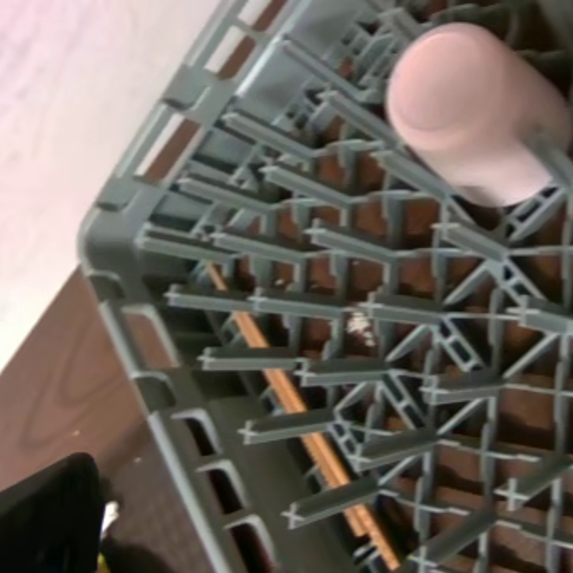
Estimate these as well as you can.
Prompt: In which direction, left or right, would the pink cup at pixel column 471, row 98 travel across the frame if it were taken away from the middle?
Response: right

Prompt: For someone standing in front of the camera and facing it, is the pink cup to their left or right?
Response: left

